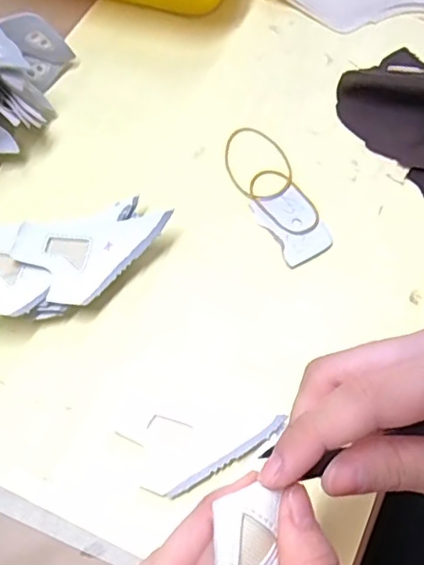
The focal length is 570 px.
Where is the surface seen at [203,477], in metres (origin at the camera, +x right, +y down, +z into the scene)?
(-0.005, 0.103, 0.297)

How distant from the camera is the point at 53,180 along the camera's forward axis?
38.2 cm

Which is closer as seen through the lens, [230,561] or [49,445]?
[230,561]

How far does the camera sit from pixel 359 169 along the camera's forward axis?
0.391 metres

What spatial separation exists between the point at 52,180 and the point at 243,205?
0.126 metres

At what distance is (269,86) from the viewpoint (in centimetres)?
41.9

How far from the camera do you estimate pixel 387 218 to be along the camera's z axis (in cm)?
37.5

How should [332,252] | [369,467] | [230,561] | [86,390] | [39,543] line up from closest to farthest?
1. [230,561]
2. [369,467]
3. [39,543]
4. [86,390]
5. [332,252]

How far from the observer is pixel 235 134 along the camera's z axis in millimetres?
398

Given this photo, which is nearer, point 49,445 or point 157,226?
point 49,445

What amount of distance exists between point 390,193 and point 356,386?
233 mm

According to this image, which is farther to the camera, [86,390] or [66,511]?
[86,390]

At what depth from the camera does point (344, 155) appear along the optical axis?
1.295 ft

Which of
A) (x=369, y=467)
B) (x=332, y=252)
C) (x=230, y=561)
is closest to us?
(x=230, y=561)

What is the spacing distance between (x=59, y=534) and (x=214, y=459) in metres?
0.087

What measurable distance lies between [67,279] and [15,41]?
0.177m

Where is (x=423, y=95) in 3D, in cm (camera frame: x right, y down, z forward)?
(14.7, -12.9, 40.1)

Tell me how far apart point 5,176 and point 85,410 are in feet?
0.547

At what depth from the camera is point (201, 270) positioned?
1.163 feet

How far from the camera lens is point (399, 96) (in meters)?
0.405

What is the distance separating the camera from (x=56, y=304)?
324 millimetres

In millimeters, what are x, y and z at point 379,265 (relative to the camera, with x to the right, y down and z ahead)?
(106, -11, 358)

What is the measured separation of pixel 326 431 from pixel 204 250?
201 millimetres
